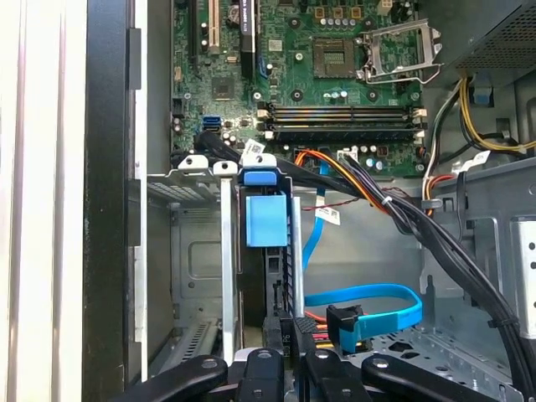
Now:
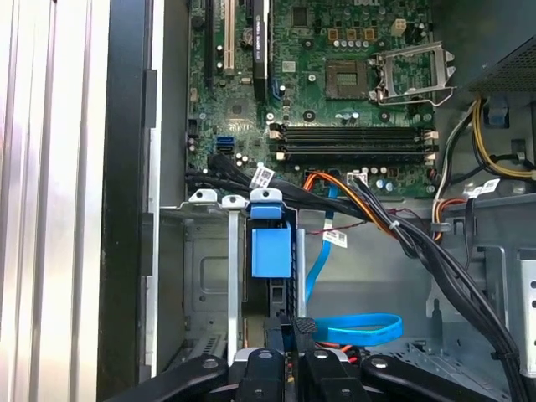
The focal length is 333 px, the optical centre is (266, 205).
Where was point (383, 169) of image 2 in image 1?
[372, 148]
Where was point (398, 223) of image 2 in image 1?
[390, 198]
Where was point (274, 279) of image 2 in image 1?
[270, 248]
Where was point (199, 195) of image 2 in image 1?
[189, 161]
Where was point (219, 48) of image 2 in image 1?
[204, 25]
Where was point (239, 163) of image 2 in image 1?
[226, 143]
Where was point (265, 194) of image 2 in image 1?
[259, 160]
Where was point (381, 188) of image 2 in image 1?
[371, 166]
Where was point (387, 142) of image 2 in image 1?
[376, 121]
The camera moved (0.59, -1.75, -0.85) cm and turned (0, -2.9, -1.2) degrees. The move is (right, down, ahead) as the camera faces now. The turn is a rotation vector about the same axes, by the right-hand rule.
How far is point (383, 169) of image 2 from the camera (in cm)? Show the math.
Same point in image 1: (372, 148)
Lens distortion: small
Corrected for the turn = (372, 148) rotated by (0, 2.9, 1.2) degrees = (392, 149)
Parallax in y = 149 - 169 = -20 px
Pixels from centre = 149 - 205 = -56 px
Depth = (focal length × move down - pixels from centre × move ahead) / parallax = (333 × (-1.75) - (-56) × (-0.85)) / (-20) = (-582.75 - 47.6) / (-20) = -630.35 / (-20) = 31.5 cm
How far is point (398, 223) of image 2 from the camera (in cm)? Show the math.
Same point in image 1: (390, 198)
Lens distortion: small
Corrected for the turn = (390, 198) rotated by (0, 2.9, 1.2) degrees = (410, 201)
Parallax in y = 201 - 223 = -22 px
Pixels from centre = 201 - 205 = -4 px
Depth = (focal length × move down - pixels from centre × move ahead) / parallax = (333 × (-1.75) - (-4) × (-0.85)) / (-22) = (-582.75 - 3.4) / (-22) = -586.15 / (-22) = 26.6 cm
